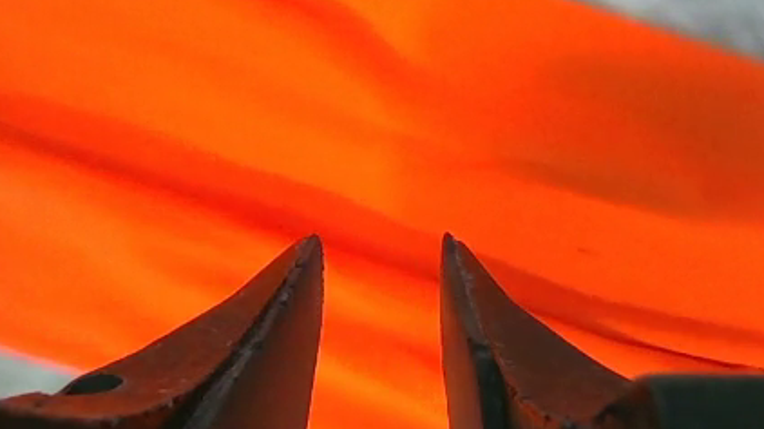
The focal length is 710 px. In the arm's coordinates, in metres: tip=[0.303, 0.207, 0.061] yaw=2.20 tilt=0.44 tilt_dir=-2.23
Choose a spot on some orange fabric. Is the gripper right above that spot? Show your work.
Orange fabric: at (102, 80)
Spot straight below the gripper: (410, 155)
Error right in the picture: about -0.085 m
Error up in the picture: about 0.019 m
Picture right, in the arm's axes = (cos(yaw), sin(yaw)) = (cos(2.20), sin(2.20)) = (-0.589, 0.808)
Picture up, in the arm's axes = (-sin(yaw), cos(yaw)) = (-0.808, -0.589)
Move = error right * picture right + error up * picture up = -0.085 * (-0.589, 0.808) + 0.019 * (-0.808, -0.589) = (0.035, -0.080) m
Goal = tip + move = (0.303, 0.207) + (0.035, -0.080) = (0.338, 0.127) m
Distance to move = sqrt(0.035^2 + (-0.080)^2) = 0.087 m
Lined up (within 0.02 m)? 0.087 >= 0.02, so no
